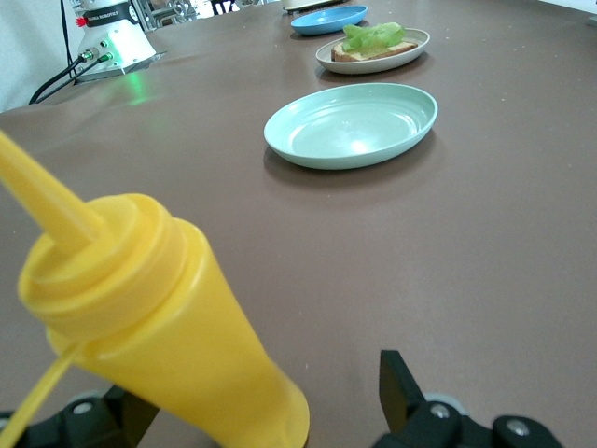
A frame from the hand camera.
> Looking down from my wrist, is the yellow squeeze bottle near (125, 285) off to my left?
Yes.
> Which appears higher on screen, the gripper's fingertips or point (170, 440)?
The gripper's fingertips.
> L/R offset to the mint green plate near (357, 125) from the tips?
8.3 cm to the right.
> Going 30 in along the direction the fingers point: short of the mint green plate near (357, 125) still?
No.
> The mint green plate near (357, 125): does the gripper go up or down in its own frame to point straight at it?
Up.
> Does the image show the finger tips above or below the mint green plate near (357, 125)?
Below.
